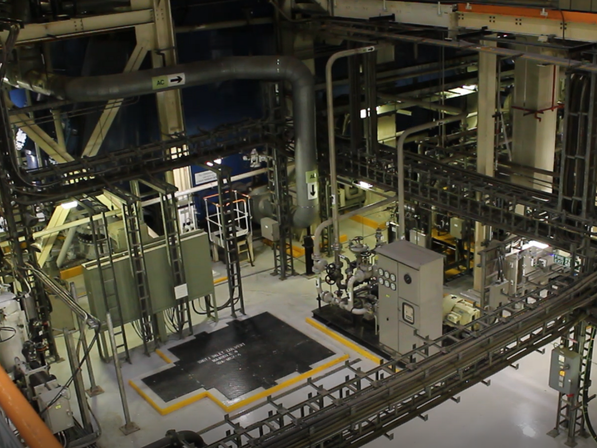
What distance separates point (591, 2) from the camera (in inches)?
420

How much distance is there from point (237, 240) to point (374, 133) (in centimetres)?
421

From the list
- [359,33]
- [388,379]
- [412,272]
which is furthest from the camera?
[359,33]

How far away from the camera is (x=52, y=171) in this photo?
13.3 m

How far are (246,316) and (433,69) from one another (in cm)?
805

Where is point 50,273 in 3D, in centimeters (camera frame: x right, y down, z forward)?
(-530, 106, 1592)

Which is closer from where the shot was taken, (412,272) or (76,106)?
(412,272)

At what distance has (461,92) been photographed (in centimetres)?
1791

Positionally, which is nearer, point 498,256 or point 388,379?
point 388,379

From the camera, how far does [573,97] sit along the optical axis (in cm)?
1116

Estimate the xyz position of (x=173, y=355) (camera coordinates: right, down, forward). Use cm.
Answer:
(-242, 254, 1435)

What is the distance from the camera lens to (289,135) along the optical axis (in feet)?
52.3

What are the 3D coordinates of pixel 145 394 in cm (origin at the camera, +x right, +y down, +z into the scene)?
(-269, 301, 1310)

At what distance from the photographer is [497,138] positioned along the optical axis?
14.2 metres

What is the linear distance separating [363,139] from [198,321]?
526 cm

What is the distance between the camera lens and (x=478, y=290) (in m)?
15.5

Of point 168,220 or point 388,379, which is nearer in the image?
point 388,379

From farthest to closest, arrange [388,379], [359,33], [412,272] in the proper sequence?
[359,33] > [412,272] > [388,379]

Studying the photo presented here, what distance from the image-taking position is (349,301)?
14.6 metres

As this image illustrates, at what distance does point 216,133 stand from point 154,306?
367cm

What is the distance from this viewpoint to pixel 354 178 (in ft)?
51.3

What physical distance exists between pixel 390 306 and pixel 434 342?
383 cm

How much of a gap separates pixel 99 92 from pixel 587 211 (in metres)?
8.67
